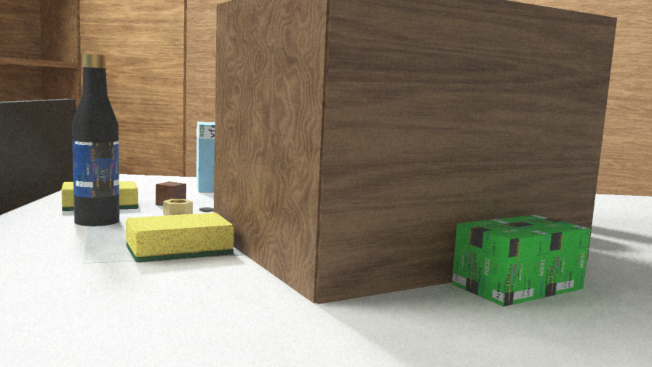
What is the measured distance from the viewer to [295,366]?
1.408 ft

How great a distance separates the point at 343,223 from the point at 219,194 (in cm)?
27.1

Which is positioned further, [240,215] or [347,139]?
[240,215]

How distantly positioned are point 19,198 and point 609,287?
92.0 centimetres

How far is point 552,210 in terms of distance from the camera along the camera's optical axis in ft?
2.29

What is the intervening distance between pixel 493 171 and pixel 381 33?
0.675ft

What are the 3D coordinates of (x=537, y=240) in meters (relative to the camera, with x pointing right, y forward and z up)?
(0.209, 0.581, -0.057)

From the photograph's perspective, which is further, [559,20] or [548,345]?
[559,20]

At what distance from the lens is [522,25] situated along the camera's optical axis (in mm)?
625

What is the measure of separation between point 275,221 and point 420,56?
226 mm

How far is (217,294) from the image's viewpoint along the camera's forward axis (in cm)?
56.8

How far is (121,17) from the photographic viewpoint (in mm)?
1799

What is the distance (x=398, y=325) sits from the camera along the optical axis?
0.51 meters

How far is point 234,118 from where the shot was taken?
0.71m

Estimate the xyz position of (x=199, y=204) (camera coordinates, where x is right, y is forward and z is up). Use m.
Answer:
(-0.212, 0.981, -0.035)

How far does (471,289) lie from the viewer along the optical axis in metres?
0.60

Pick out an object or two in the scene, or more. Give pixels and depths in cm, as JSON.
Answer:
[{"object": "block", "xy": [169, 191], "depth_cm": 94.2}, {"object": "sponge", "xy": [178, 237], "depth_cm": 66.8}, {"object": "box", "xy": [519, 258], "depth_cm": 57.1}]

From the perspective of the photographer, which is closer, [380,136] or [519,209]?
[380,136]
